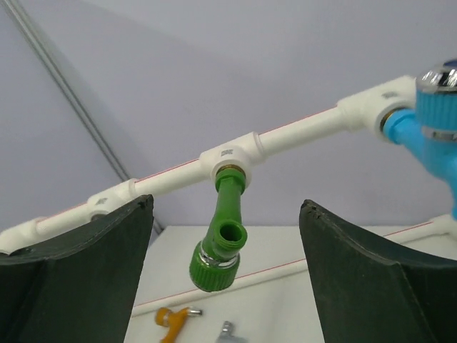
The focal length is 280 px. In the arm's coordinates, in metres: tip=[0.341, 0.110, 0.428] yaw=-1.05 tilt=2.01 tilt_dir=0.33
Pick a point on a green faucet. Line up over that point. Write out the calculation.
Green faucet: at (222, 236)
Going straight down, the gripper lands: below the image
Error right in the image: about -0.018 m
Error up in the image: about 0.030 m
Image right, in the arm's axes = (cos(yaw), sin(yaw)) = (cos(-1.05), sin(-1.05)) = (0.498, -0.867)
Image up, in the arm's axes = (-sin(yaw), cos(yaw)) = (0.867, 0.498)
Move = error right * image right + error up * image up = -0.018 * (0.498, -0.867) + 0.030 * (0.867, 0.498) = (0.017, 0.031) m
New position = tip + move = (0.341, 0.110) + (0.017, 0.031) = (0.358, 0.141) m
Length of the move = sqrt(0.017^2 + 0.031^2) = 0.035 m
Lined up before moving (within 0.02 m)? 0.035 >= 0.02, so no
